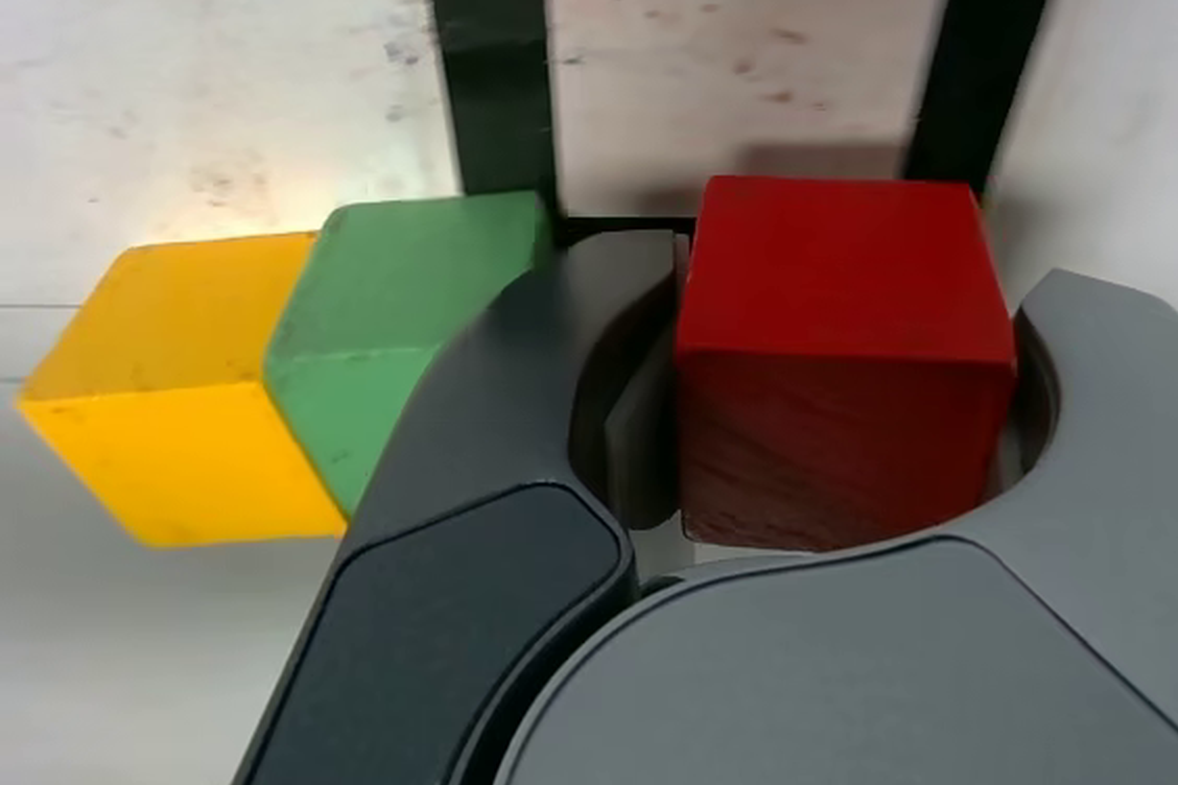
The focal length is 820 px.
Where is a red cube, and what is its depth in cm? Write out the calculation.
Location: (844, 355)
Edges: (674, 360), (1015, 369)
Apparent size = sqrt((1015 - 674)^2 + (369 - 360)^2) = 341 px
Real size ≈ 3.8 cm
Depth = focal length * real size / apparent size = 820 * 3.8 / 341 = 9.1 cm
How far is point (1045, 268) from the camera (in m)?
0.16
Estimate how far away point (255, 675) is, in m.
0.26
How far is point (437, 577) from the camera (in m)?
0.07
